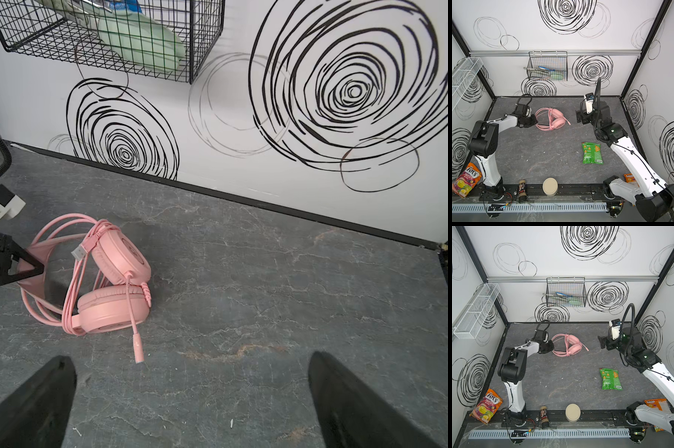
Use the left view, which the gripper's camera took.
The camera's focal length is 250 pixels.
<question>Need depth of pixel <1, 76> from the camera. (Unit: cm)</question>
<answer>55.1 centimeters</answer>
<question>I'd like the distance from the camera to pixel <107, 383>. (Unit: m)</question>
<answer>0.346 meters</answer>
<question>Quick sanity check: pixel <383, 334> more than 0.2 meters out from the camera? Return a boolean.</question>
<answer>true</answer>
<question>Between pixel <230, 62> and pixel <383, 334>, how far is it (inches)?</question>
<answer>19.5 inches</answer>
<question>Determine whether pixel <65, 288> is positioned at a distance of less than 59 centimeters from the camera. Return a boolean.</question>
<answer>true</answer>
